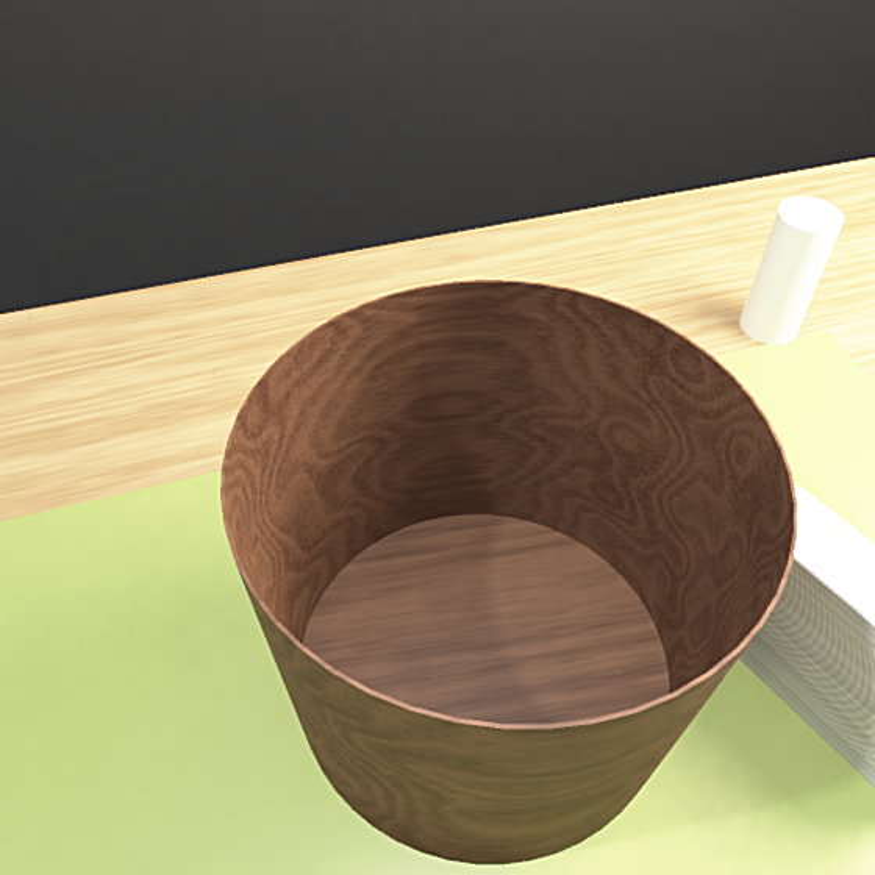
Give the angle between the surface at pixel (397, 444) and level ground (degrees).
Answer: 86
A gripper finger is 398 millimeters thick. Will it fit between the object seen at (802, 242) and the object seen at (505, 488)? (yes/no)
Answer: no
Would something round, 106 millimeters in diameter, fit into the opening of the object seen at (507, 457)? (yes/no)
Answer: yes
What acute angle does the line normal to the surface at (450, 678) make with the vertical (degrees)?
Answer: 0
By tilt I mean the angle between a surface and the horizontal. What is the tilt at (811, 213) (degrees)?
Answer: 0
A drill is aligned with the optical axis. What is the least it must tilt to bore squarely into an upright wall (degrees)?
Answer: 48
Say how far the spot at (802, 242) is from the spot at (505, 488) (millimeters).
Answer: 211
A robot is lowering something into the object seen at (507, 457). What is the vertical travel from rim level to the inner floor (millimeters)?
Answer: 132
